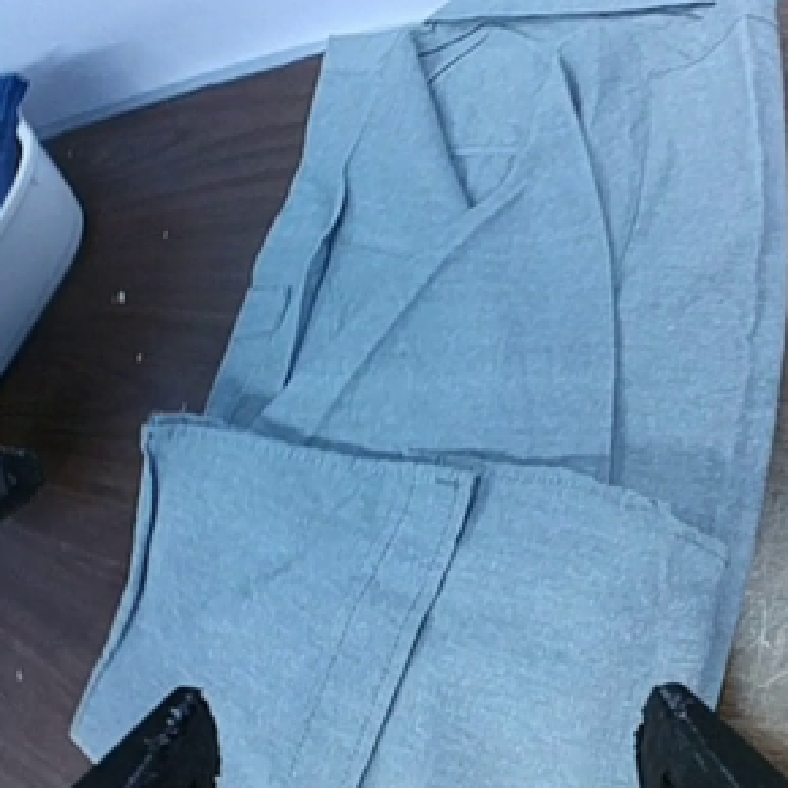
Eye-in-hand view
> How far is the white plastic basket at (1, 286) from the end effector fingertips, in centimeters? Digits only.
40.8
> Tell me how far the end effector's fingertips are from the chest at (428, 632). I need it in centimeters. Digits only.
14.4
